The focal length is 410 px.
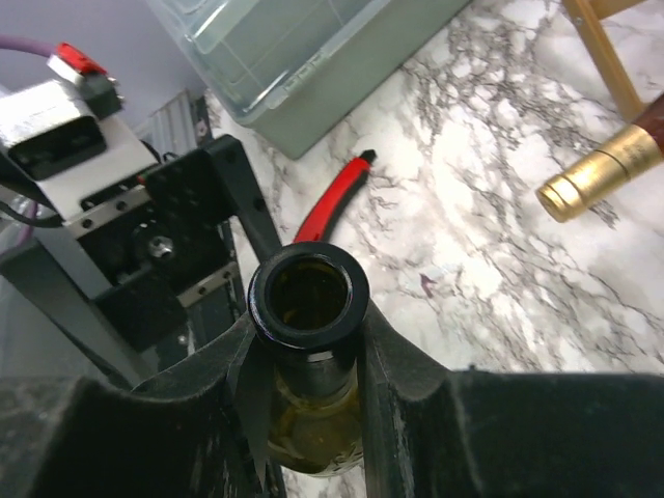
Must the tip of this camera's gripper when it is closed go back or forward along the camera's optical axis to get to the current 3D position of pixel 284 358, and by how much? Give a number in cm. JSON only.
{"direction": "back", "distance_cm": 3.6}

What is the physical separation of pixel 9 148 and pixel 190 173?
0.279ft

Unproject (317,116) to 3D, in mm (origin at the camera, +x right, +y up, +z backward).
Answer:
(-22, 170, -511)

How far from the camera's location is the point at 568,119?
40.7 centimetres

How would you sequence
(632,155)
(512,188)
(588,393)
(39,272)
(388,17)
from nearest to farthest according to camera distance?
(588,393) < (39,272) < (632,155) < (512,188) < (388,17)

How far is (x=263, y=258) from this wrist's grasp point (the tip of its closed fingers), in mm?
111

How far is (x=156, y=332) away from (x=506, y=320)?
11.34 inches

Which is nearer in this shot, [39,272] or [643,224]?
[39,272]

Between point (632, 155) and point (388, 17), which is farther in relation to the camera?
point (388, 17)

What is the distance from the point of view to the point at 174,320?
265 mm

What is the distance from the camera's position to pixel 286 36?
421 millimetres

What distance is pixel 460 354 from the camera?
0.370 meters

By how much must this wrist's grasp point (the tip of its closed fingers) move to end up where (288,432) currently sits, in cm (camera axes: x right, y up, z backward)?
(-1.2, -5.0, -0.8)

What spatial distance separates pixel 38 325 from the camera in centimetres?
68.5

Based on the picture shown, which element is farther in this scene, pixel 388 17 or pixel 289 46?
pixel 388 17

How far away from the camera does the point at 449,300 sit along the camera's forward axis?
39.3 centimetres

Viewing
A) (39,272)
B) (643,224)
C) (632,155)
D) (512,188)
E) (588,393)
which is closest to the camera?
(588,393)

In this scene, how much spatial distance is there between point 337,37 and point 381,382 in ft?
1.465

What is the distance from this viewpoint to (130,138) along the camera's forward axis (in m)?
0.224

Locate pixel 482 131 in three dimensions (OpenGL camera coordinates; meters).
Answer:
(0.162, 0.133, -0.445)

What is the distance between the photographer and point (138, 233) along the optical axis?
24.2 cm

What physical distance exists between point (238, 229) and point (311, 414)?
43.4cm

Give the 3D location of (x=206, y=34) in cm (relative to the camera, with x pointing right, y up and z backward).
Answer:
(-12.3, 20.9, -38.7)

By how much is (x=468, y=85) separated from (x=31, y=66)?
0.665 m

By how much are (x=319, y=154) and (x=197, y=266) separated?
309 mm

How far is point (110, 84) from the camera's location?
7.84 inches

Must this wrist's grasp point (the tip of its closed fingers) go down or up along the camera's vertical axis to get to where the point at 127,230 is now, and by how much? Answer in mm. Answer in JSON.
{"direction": "up", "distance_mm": 32}
